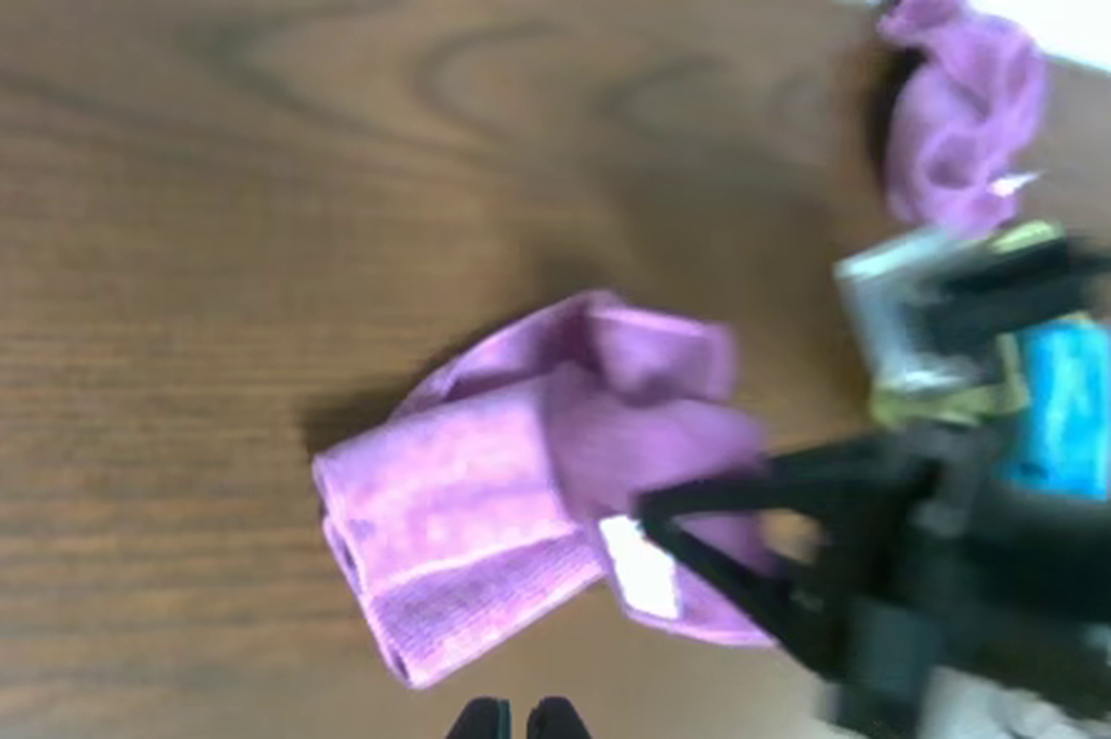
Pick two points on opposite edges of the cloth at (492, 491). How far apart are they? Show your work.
True span ~ 16.0 cm
Opposite edges: (350, 581), (730, 341)
Span in the image = sqrt((730 - 350)**2 + (581 - 341)**2) = 449 px
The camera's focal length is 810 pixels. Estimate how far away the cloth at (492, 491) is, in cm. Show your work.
Distance from the camera = focal length * true span / span in the image = 810 * 16.0 / 449 = 28.9 cm
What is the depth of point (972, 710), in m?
0.504
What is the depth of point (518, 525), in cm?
31.1
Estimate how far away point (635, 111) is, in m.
0.423
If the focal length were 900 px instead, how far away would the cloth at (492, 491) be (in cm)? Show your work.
Distance from the camera = focal length * true span / span in the image = 900 * 16.0 / 449 = 32.1 cm
